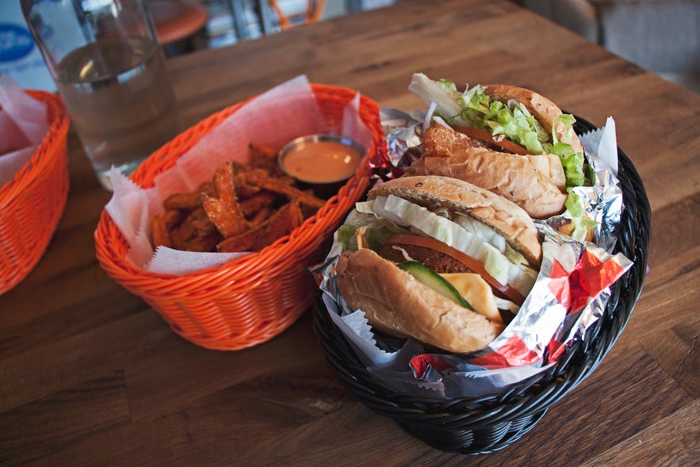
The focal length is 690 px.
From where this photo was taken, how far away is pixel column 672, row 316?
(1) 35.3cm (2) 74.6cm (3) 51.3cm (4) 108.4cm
3
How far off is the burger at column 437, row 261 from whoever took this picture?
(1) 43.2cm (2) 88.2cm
1
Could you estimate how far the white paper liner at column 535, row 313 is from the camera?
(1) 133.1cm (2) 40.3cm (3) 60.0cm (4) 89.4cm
2
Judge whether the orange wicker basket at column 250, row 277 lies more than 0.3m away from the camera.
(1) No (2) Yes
2
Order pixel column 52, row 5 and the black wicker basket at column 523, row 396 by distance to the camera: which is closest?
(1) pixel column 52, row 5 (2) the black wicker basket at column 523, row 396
2
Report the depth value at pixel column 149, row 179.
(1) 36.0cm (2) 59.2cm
2
